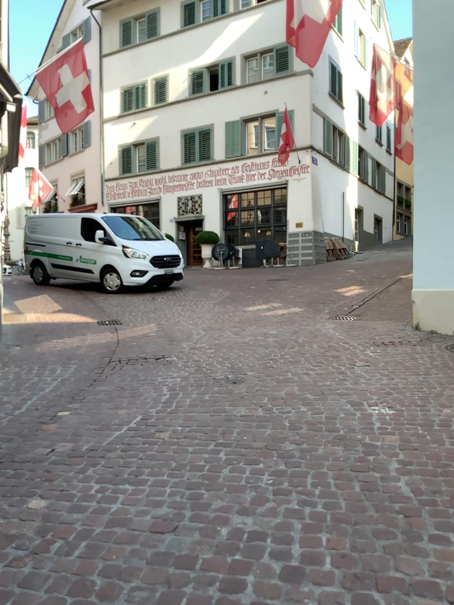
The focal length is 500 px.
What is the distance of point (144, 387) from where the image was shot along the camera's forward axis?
4.30 metres

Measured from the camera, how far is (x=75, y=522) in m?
2.31

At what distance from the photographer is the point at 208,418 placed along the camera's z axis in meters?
3.52

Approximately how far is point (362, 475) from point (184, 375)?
2.30 meters

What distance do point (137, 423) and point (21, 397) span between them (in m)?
1.26

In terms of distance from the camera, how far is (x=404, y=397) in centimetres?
373

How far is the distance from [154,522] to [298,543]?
0.66 metres

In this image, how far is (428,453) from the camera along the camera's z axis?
2799mm

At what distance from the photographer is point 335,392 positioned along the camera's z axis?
3.92 m

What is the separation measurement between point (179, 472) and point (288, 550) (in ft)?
2.90

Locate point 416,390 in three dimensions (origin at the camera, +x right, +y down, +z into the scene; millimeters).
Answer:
(1467, 696, 3883)

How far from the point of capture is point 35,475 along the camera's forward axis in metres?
2.83

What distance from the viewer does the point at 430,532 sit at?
82.0 inches

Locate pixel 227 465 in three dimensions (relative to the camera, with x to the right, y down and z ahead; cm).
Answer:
(-1, 92, 278)

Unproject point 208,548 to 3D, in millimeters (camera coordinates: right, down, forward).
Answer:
(-82, 1022, 2055)

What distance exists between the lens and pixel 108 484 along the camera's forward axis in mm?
2654
